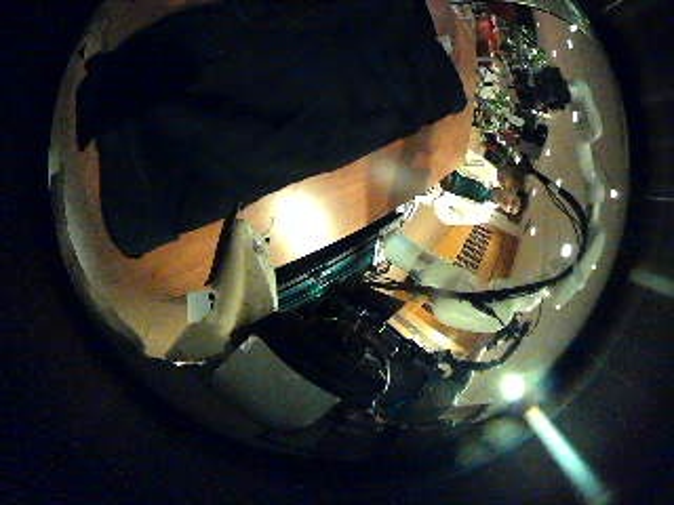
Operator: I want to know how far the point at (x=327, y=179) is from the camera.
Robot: ~0.204 m
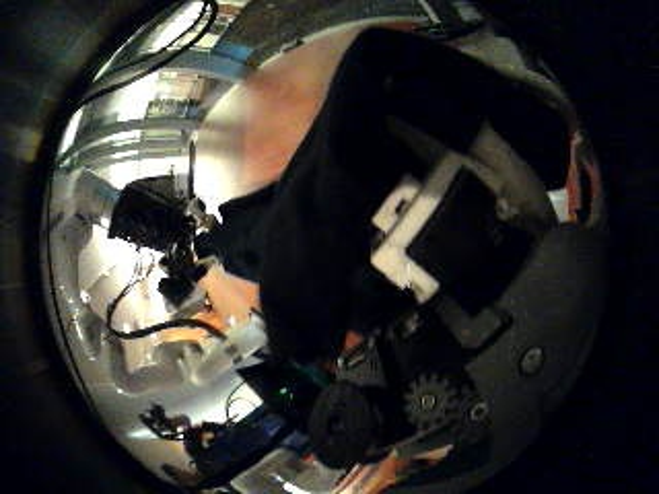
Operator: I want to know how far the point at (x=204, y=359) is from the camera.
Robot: ~0.343 m
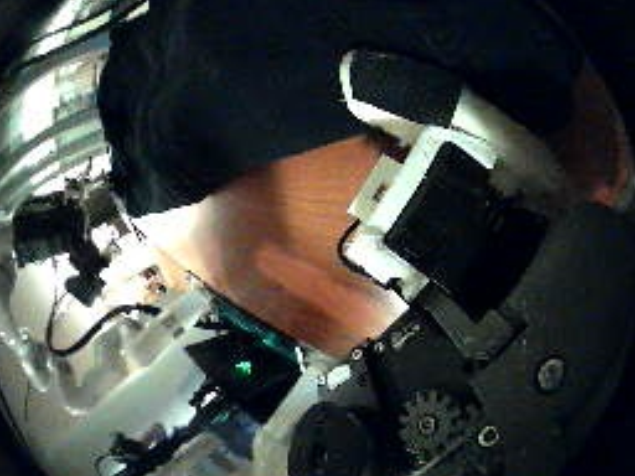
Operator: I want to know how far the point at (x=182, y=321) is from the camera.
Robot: ~0.437 m
